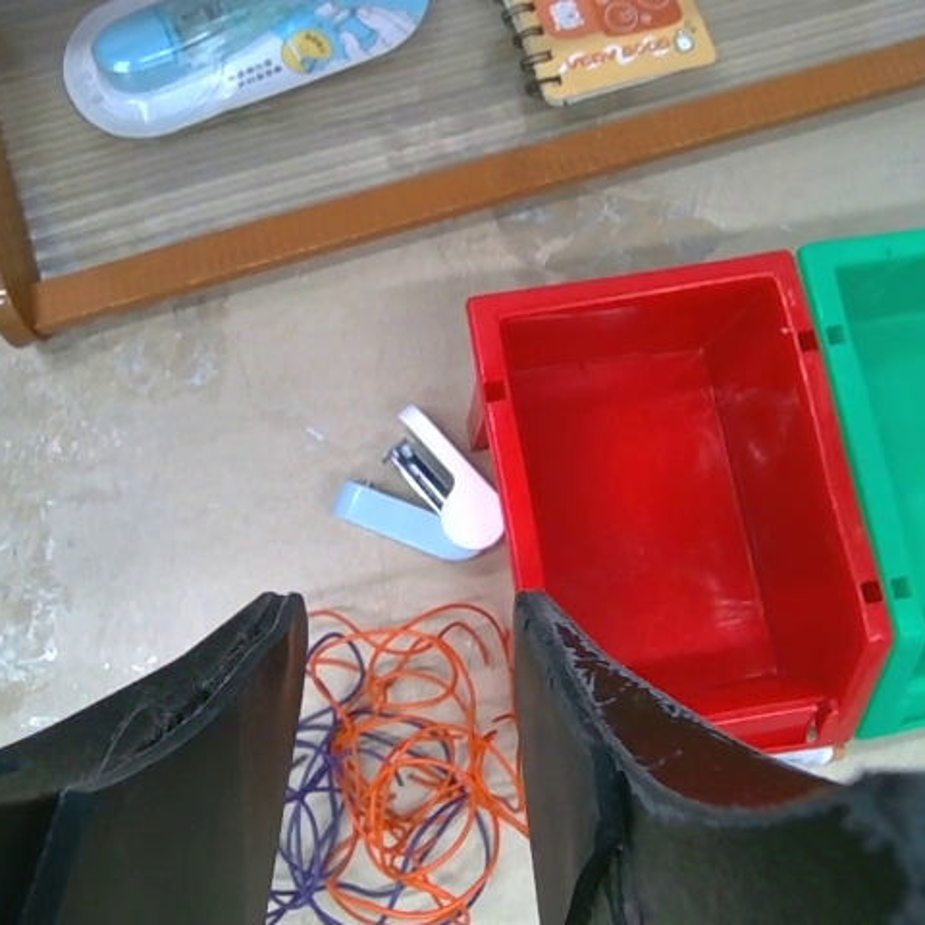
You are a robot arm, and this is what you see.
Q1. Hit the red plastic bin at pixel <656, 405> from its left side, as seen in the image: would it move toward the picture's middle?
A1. No

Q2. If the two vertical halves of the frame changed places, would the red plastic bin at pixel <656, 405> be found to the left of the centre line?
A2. Yes

